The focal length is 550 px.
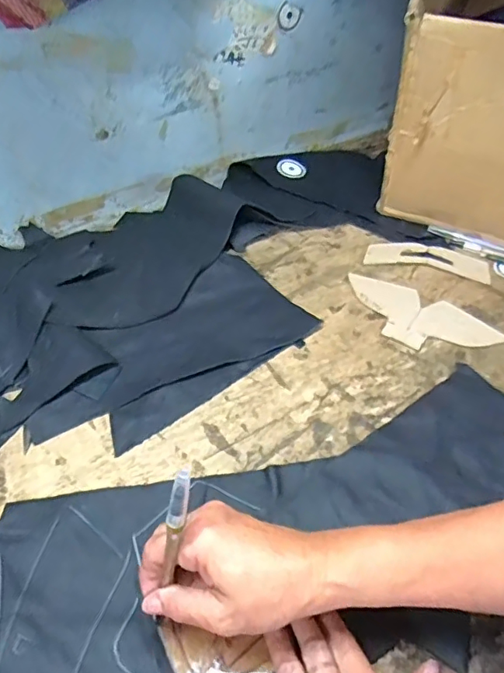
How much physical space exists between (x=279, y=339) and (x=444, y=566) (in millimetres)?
283

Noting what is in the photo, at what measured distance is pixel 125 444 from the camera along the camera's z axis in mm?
470

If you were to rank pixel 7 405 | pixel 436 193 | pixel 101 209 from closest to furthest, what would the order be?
pixel 7 405
pixel 436 193
pixel 101 209

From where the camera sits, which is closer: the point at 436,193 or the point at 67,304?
the point at 67,304

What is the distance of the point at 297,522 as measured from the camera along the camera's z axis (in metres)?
0.42

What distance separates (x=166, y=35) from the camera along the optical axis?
59.1 centimetres

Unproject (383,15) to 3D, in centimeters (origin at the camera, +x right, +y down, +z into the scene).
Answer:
(17.7, -43.2, 72.7)

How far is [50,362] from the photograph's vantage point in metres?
0.52

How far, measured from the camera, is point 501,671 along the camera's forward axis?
1.169 feet

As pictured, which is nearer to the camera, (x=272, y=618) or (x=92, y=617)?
(x=272, y=618)

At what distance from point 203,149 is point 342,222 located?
207 mm

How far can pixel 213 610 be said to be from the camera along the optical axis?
0.31 metres

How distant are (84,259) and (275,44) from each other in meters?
0.36

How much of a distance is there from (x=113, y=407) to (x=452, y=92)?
445mm

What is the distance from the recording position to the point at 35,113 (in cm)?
57.8

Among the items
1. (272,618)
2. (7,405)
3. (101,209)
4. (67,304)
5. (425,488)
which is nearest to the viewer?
(272,618)

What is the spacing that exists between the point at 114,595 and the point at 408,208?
0.52m

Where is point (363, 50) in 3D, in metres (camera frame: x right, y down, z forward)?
(0.155, -0.398, 0.754)

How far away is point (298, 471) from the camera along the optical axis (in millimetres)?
448

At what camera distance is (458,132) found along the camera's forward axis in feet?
1.82

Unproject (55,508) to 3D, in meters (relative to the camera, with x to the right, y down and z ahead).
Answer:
(-0.154, 0.135, 0.428)

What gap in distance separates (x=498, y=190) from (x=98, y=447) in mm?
488

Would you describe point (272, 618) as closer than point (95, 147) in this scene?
Yes
